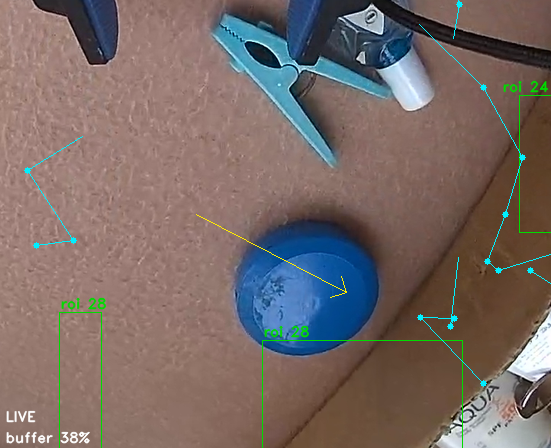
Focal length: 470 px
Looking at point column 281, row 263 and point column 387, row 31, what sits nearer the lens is point column 387, row 31.
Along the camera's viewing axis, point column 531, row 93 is 5.9 inches out.
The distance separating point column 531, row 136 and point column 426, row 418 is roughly 3.8 inches.
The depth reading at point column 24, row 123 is 5.4 inches.
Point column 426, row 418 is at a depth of 5.0 inches.
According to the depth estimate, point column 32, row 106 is 5.3 inches from the camera.
